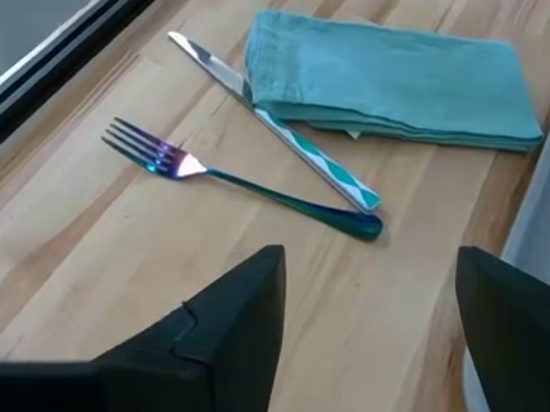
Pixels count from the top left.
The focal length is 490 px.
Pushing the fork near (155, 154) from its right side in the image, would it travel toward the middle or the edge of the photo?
the edge
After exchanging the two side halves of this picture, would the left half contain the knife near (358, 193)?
yes
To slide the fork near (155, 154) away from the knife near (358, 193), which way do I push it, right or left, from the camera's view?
left
